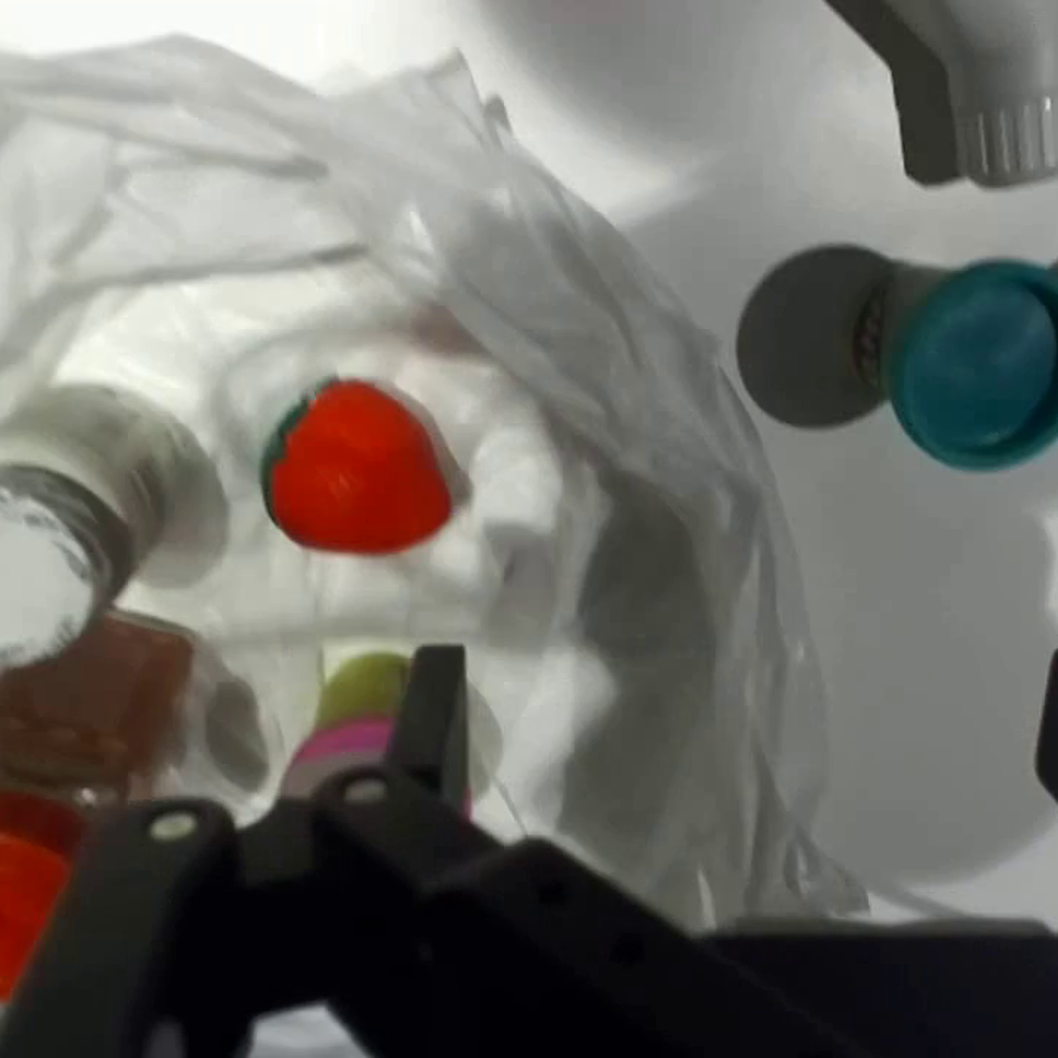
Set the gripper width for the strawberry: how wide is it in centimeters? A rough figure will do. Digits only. 5
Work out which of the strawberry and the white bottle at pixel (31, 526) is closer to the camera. white bottle
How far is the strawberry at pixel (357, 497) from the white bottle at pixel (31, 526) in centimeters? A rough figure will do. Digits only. 8
